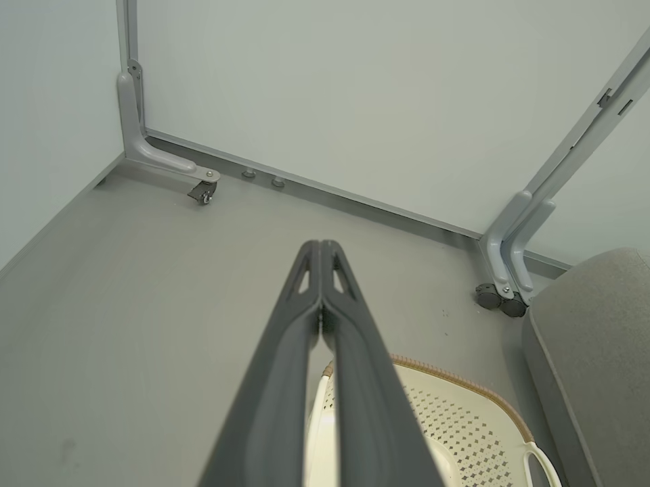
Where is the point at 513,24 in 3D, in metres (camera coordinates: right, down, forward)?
(0.349, -0.405, 0.597)

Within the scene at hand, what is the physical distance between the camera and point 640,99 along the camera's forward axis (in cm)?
65.9

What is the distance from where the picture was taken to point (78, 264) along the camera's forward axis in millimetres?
589

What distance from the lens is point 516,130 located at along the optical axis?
726 millimetres

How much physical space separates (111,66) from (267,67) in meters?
0.297

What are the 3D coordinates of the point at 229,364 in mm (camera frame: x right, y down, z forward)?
(-157, 201, 552)

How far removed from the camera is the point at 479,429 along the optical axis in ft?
1.618

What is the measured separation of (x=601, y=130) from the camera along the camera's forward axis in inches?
27.92

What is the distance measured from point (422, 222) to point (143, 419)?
2.733 ft

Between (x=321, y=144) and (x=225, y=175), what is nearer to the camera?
(x=321, y=144)

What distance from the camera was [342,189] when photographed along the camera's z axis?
865 millimetres

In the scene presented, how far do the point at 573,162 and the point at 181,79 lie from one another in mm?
909

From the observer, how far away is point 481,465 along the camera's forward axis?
0.483 m

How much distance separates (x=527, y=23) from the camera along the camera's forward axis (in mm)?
593

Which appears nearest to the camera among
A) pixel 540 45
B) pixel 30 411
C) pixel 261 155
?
pixel 30 411

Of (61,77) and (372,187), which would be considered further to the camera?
(372,187)

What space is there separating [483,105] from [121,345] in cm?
82.1

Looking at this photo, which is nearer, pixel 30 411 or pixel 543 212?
pixel 30 411

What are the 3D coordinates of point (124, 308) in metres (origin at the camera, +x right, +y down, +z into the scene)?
(-0.346, 0.113, 0.560)

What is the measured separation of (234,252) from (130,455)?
39.4cm

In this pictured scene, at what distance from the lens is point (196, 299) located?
2.012 ft

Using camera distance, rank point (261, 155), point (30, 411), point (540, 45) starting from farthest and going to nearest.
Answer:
point (261, 155), point (540, 45), point (30, 411)

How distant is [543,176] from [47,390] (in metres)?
1.042
